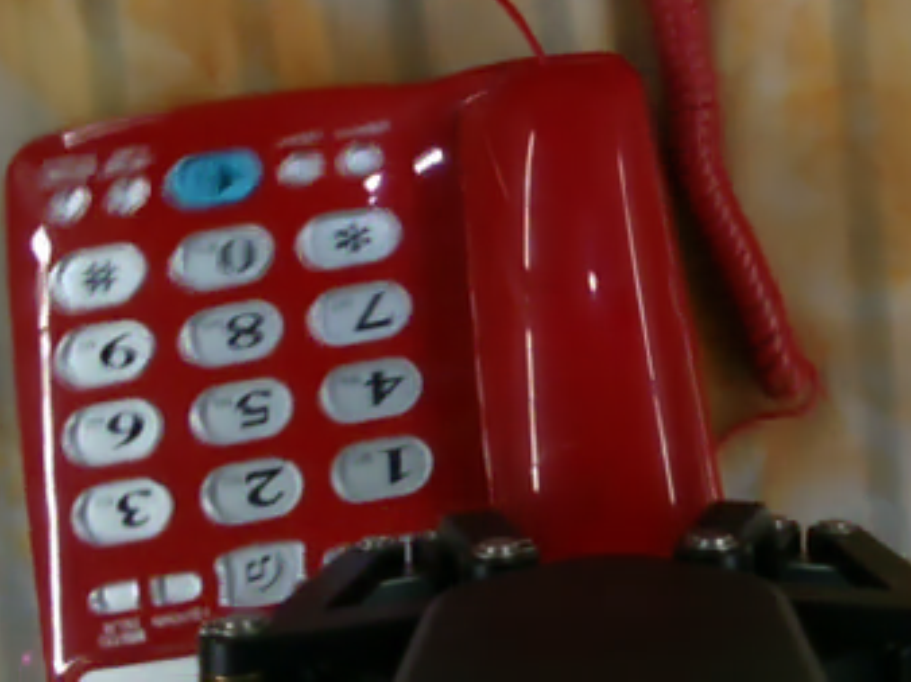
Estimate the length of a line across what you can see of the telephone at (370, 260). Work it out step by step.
Actual size ≈ 18.1 cm
Endpoints: (17, 360), (720, 161)
Size in pixels = sqrt((720 - 17)^2 + (360 - 161)^2) = 731 px
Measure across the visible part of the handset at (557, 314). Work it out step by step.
Actual size ≈ 4.9 cm
Endpoints: (476, 328), (683, 293)
Size in pixels = sqrt((683 - 476)^2 + (328 - 293)^2) = 210 px
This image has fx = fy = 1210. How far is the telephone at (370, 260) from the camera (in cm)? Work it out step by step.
Depth = focal length * actual size / size in pixels = 1210 * 18.1 / 731 = 30.0 cm
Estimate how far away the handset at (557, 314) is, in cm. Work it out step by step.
Depth = focal length * actual size / size in pixels = 1210 * 4.9 / 210 = 28.2 cm
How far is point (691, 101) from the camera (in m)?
0.322
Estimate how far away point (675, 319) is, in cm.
28.1
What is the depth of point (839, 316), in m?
0.339
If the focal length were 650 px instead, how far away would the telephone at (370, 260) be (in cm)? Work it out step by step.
Depth = focal length * actual size / size in pixels = 650 * 18.1 / 731 = 16.1 cm
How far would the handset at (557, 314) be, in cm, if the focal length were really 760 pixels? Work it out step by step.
Depth = focal length * actual size / size in pixels = 760 * 4.9 / 210 = 17.7 cm
